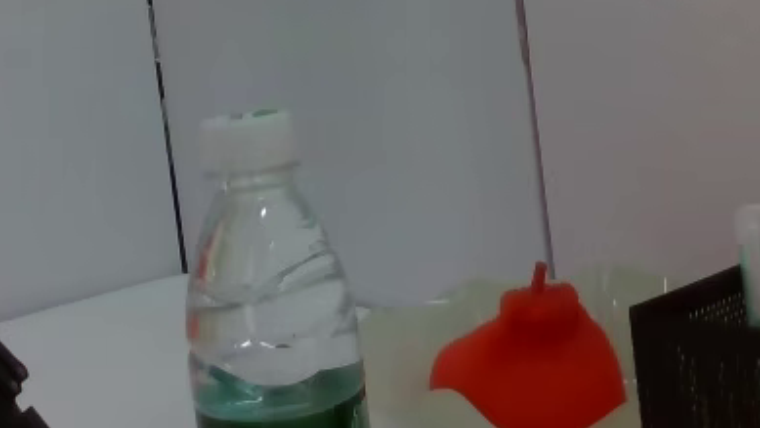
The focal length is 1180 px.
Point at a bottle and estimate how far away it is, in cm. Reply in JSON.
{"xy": [274, 350], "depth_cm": 39.1}
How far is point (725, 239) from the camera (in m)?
0.595
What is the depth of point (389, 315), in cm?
59.9
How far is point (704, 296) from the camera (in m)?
0.387
